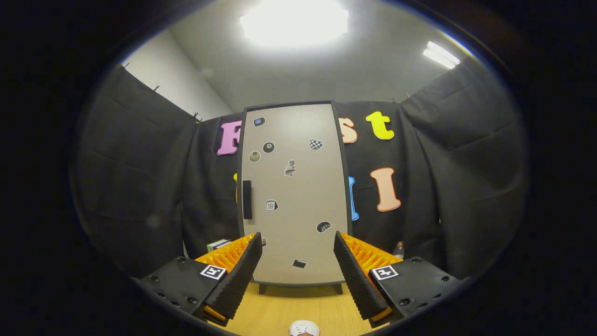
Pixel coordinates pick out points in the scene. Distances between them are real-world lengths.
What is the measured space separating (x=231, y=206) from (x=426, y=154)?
133.6cm

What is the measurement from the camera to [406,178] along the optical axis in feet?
2.607

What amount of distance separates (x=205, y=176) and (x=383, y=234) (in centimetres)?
126.6

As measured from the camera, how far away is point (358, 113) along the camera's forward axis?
3.078ft

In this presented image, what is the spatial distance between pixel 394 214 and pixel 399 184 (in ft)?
0.711

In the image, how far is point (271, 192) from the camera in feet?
1.494

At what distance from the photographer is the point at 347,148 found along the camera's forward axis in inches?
35.27

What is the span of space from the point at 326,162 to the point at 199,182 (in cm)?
94.0

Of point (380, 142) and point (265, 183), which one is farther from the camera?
point (380, 142)

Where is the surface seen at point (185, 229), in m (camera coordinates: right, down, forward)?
(-0.867, 0.470, 0.815)

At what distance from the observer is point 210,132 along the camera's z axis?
1.026 m

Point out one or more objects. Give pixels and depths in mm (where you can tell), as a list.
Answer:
- wooden tabletop (280,312)
- black vertical handle (247,199): 443 mm
- small bottle (399,249)
- shoe cabinet (295,196): 450 mm

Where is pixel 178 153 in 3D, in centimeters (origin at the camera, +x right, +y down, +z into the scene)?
(-95.9, -18.5, 88.3)

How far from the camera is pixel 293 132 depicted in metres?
0.498

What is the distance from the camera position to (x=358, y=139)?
2.953 feet

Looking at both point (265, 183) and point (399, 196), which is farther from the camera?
point (399, 196)

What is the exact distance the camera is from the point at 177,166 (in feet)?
2.874
